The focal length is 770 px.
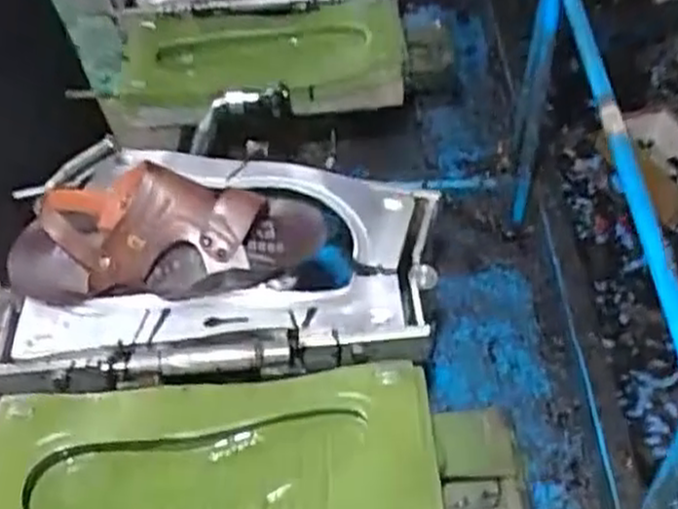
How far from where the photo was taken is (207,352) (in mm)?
709

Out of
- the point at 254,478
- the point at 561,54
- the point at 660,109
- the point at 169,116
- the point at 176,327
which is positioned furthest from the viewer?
the point at 660,109

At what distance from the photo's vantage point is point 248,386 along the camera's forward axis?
69.6cm

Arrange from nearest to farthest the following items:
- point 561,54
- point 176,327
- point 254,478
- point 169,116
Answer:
point 254,478 < point 176,327 < point 169,116 < point 561,54

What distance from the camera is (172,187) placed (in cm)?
75.0

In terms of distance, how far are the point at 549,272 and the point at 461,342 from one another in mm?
140

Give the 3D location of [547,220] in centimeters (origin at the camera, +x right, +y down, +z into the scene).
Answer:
(27.0, -4.3, 99.4)

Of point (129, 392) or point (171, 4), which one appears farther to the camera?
point (171, 4)

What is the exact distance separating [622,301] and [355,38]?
1.188 m

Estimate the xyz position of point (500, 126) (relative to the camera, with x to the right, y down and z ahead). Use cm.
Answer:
(24.0, -19.1, 114.8)

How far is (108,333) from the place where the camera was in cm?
72.8

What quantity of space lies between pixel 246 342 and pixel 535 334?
37.8 cm

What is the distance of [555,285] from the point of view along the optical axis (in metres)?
0.932

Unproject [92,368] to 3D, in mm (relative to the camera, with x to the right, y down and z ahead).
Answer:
(-226, 104, 715)

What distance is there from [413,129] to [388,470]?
662 mm

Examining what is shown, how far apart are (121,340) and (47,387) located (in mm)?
79

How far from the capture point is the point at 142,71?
1.087 m

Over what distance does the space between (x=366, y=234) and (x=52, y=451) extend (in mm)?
371

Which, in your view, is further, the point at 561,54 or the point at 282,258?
the point at 561,54

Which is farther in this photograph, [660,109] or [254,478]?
[660,109]

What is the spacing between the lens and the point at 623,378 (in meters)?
1.674

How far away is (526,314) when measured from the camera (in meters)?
0.930

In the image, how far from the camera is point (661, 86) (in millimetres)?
2176
